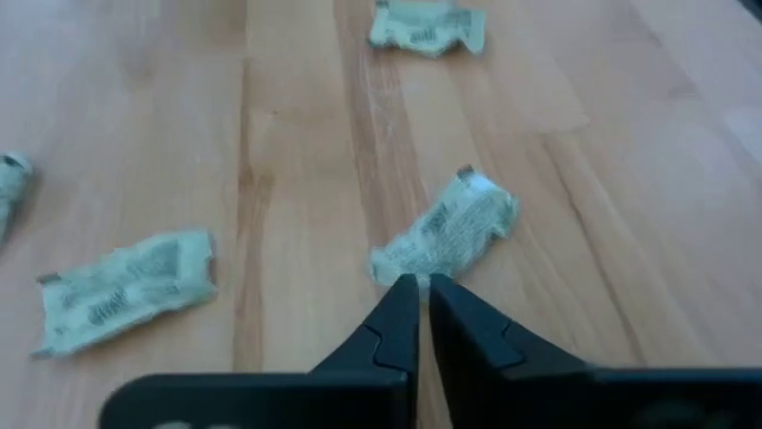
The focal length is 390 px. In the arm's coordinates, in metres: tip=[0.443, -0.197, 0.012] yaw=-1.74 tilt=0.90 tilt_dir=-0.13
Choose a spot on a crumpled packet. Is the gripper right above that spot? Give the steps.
Crumpled packet: pixel (447, 230)
Where the gripper would land: (418, 301)
Gap right in the image ~ 0.010 m
Gap up in the image ~ 0.020 m
Image right, in the arm's axes = (cos(yaw), sin(yaw)) = (cos(-1.74), sin(-1.74)) = (-0.168, -0.986)
Image up, in the arm's axes = (-sin(yaw), cos(yaw)) = (0.986, -0.168)
Move = gap right * image right + gap up * image up = 0.010 * (-0.168, -0.986) + 0.020 * (0.986, -0.168) = (0.018, -0.013) m
New position = tip + move = (0.443, -0.197) + (0.018, -0.013) = (0.461, -0.210) m
Distance to move = sqrt(0.018**2 + (-0.013)**2) = 0.022 m
Lined up (within 0.02 m)? 0.022 >= 0.02, so no
